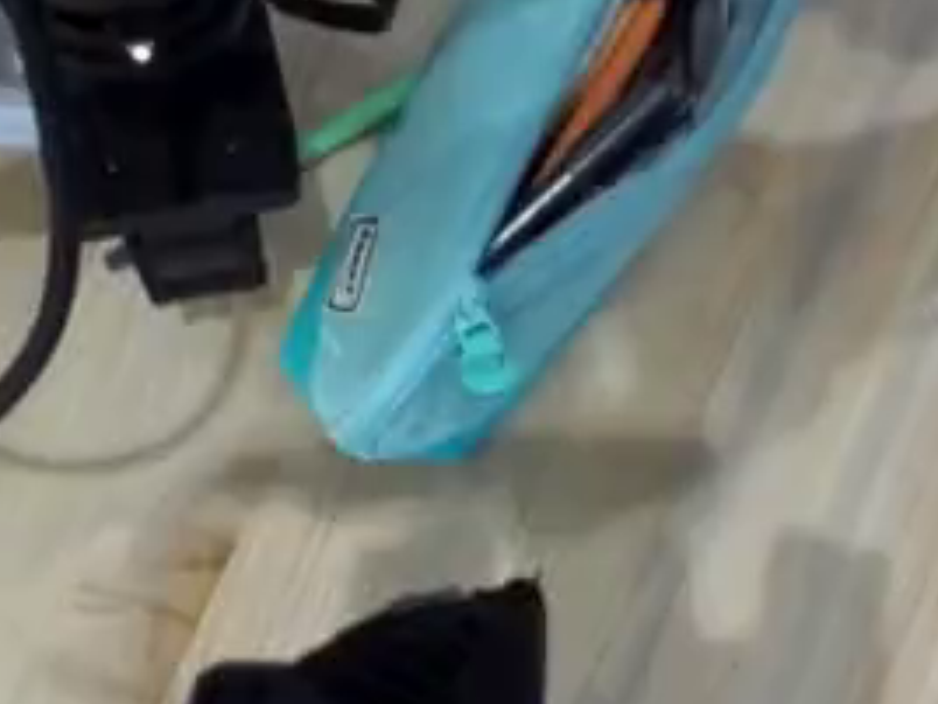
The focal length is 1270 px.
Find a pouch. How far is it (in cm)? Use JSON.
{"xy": [432, 330], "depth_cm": 38.8}
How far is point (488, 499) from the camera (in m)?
0.475
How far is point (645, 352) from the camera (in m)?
0.481
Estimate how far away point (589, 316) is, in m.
0.479
